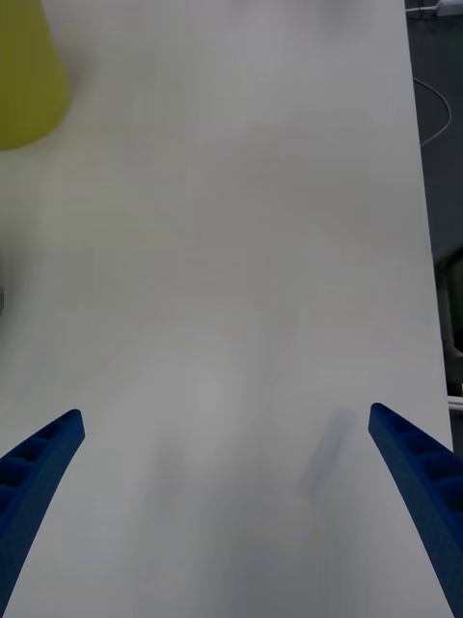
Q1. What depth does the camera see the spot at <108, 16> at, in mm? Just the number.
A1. 518

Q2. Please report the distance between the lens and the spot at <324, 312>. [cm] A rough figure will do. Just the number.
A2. 37

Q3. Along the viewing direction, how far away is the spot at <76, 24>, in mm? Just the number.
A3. 512

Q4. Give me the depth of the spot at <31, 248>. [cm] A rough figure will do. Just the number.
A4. 39

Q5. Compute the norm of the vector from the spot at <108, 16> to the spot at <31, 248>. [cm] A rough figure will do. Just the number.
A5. 37

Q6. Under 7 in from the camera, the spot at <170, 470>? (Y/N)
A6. N

